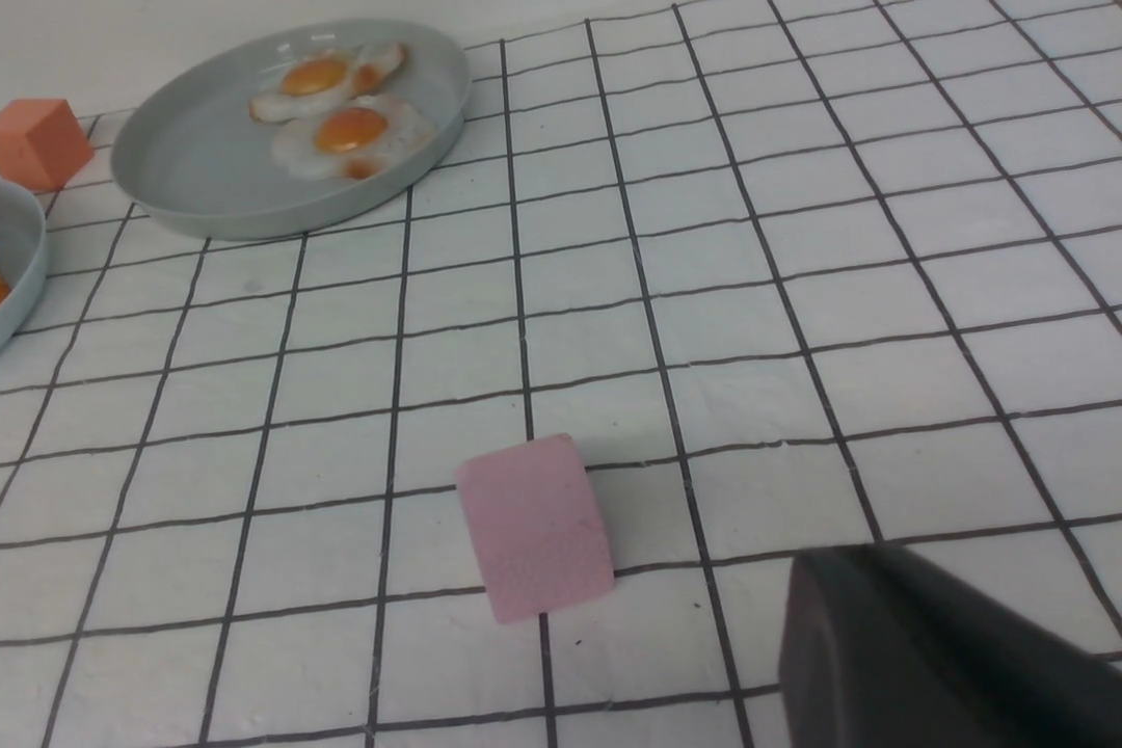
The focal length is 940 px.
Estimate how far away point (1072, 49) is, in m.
0.419
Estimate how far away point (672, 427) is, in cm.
30.9
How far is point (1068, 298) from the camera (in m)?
0.313
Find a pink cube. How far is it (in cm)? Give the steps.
Position in the image: (534, 527)
Opposite edges: (511, 447), (560, 609)
Apparent size = sqrt((560 - 511)^2 + (609 - 447)^2) = 169 px
True size ≈ 4.8 cm
Depth = focal length * true size / apparent size = 940 * 4.8 / 169 = 26.7 cm
